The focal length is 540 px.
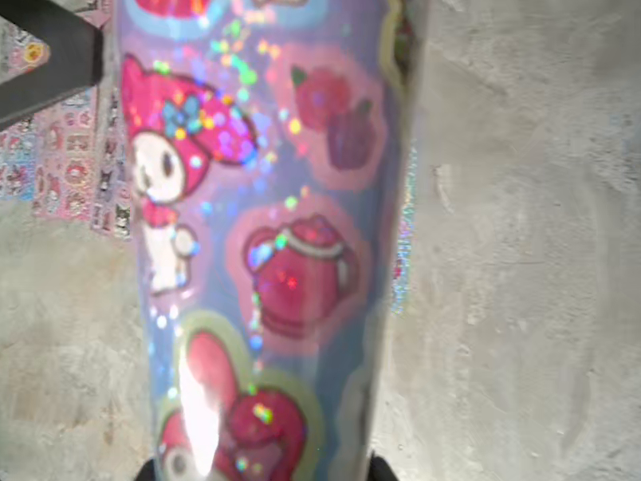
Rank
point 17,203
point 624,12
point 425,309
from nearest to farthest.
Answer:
1. point 624,12
2. point 425,309
3. point 17,203

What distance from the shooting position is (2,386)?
0.487 metres

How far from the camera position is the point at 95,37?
0.138 meters

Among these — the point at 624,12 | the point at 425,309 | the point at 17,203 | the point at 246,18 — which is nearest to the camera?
the point at 246,18

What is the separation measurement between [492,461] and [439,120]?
15.7cm

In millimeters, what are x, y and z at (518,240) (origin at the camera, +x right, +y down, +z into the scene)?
(92, -2, 272)

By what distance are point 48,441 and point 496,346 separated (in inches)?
14.79

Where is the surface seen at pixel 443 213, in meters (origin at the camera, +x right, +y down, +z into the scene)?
(0.061, -0.015, 0.288)

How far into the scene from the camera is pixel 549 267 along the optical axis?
0.876 feet

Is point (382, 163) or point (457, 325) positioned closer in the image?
point (382, 163)

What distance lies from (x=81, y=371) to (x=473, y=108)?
1.145 ft

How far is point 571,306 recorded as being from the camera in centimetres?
26.3

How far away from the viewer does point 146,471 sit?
3.56 inches

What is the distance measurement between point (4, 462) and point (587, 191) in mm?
512

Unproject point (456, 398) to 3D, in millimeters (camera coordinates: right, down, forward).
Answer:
(65, 71, 288)

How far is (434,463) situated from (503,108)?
0.169 metres

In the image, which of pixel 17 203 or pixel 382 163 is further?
pixel 17 203

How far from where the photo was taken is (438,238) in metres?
0.290

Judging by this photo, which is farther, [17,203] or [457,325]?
[17,203]

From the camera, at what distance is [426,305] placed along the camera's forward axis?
0.964 feet

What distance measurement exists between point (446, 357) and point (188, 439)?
0.795ft

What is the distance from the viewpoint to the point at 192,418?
6.1 cm

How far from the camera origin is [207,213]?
5.6 cm
